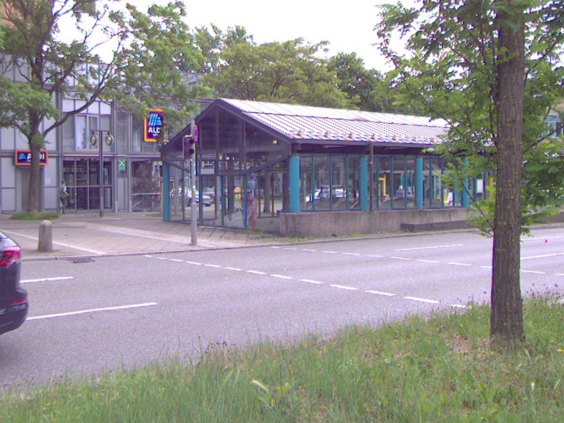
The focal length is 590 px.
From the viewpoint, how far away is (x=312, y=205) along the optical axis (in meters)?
19.8

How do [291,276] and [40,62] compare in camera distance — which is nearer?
[291,276]

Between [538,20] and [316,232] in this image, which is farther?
[316,232]

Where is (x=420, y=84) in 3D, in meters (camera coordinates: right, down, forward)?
(1.24, -1.12, 5.65)

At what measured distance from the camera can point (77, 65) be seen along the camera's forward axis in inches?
1051

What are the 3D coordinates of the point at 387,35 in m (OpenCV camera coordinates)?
(0.84, -1.38, 4.98)

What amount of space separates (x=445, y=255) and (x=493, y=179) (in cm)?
920

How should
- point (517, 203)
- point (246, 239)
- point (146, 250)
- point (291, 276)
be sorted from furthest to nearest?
point (246, 239) → point (146, 250) → point (291, 276) → point (517, 203)

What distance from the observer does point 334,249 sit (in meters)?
14.5

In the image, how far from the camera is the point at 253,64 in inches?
1208

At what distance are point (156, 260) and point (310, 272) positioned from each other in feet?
11.2

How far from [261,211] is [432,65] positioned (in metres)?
22.4

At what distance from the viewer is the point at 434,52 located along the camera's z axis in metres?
5.53

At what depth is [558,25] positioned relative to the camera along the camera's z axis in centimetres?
462

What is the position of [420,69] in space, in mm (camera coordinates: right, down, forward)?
(1248, -1257, 5677)

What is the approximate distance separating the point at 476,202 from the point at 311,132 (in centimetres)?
1498

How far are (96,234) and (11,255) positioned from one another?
41.0 ft

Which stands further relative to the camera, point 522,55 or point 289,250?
point 289,250

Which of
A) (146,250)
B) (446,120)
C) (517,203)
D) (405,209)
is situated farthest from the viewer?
(405,209)

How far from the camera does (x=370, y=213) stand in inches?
845

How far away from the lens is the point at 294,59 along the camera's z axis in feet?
103

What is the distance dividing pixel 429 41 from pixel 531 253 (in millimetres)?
10257

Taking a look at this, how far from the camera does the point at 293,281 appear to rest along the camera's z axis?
951cm
